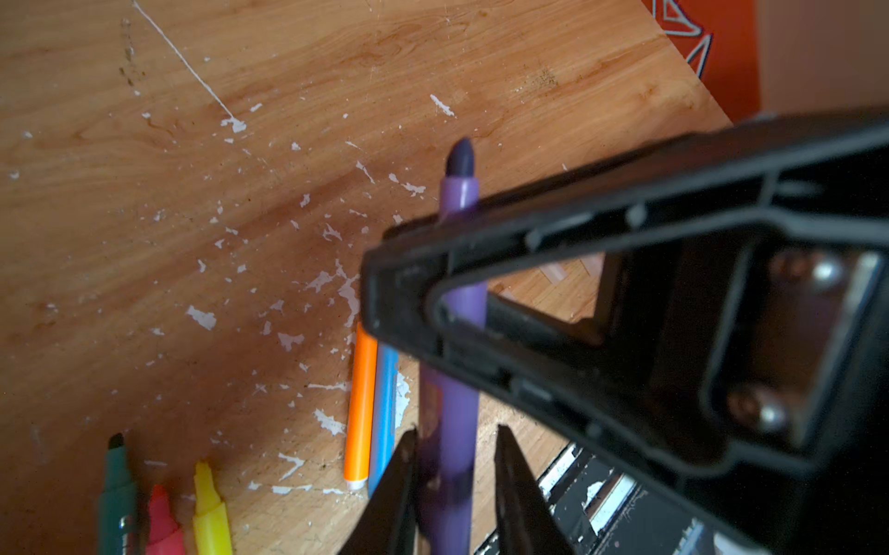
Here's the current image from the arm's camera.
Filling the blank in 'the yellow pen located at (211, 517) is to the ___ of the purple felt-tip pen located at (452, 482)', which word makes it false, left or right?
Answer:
right
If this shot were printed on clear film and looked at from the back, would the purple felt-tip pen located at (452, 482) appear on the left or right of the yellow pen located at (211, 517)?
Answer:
left
